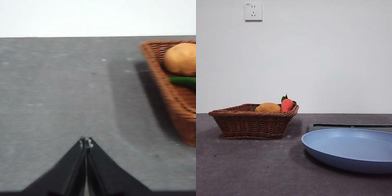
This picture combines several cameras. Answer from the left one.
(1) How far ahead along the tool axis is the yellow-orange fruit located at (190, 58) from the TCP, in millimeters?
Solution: 326 millimeters
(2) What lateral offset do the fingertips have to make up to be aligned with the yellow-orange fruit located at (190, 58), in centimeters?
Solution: 19.2 centimeters to the right
